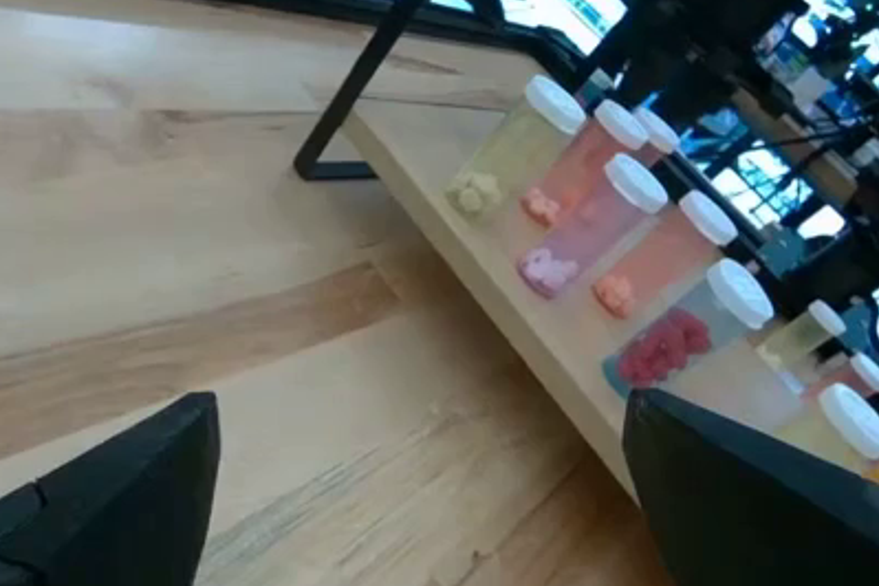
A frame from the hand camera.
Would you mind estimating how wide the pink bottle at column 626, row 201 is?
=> 2.2 cm
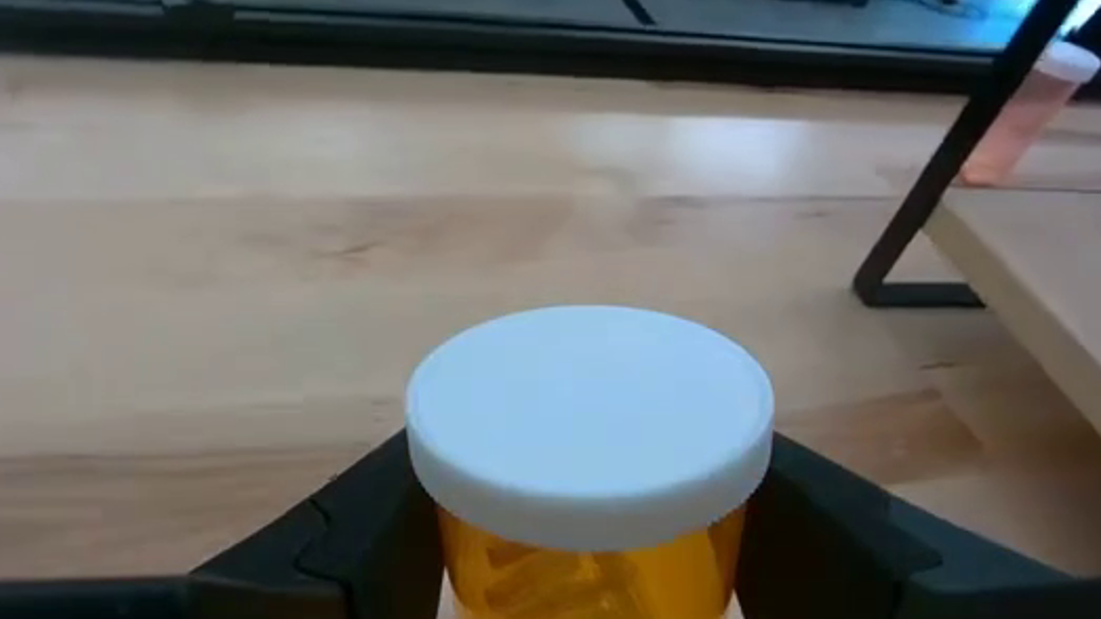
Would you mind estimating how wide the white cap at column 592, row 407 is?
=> 4.3 cm
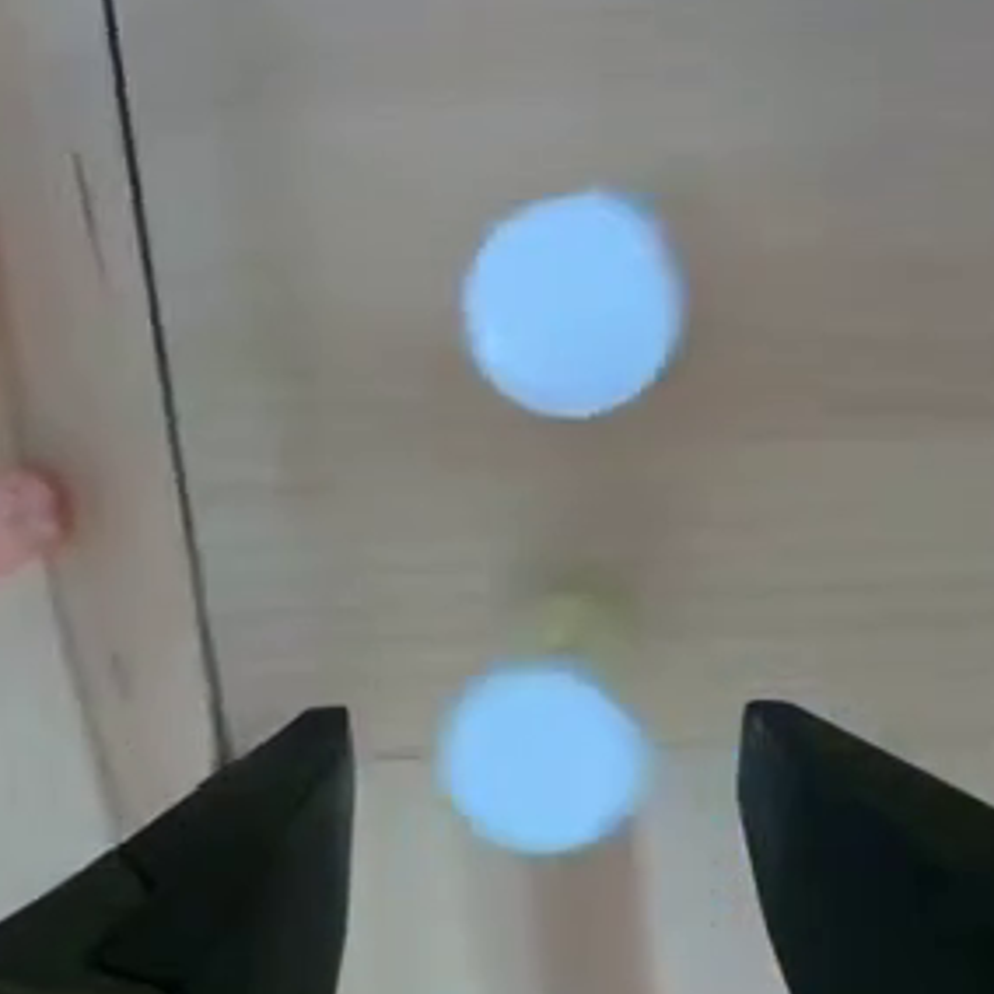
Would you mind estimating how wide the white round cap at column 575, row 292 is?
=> 2.5 cm
